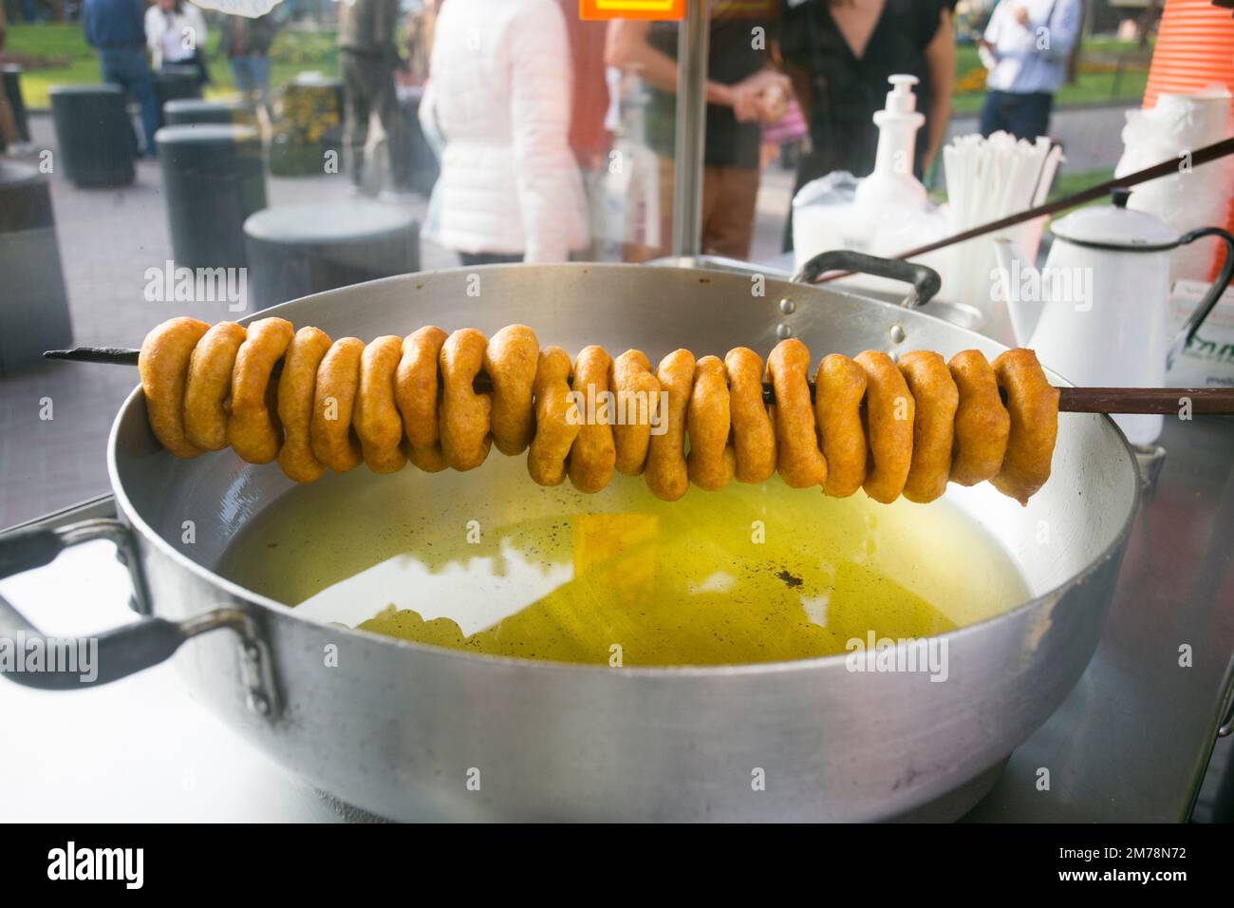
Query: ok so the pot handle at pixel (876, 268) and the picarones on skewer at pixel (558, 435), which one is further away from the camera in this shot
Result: the pot handle
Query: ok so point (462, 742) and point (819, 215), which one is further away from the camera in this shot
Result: point (819, 215)
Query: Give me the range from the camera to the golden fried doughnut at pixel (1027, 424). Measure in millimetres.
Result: approx. 781 mm
